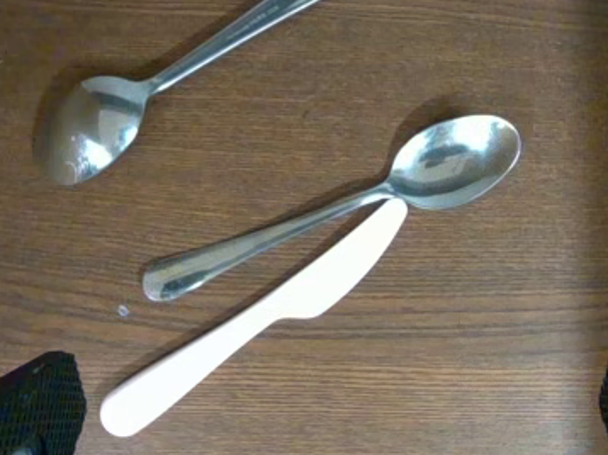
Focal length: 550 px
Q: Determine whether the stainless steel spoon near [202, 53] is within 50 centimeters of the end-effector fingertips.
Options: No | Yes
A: Yes
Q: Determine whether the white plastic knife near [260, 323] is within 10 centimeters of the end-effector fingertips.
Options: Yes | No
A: No
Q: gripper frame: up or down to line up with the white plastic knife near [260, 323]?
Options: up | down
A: down
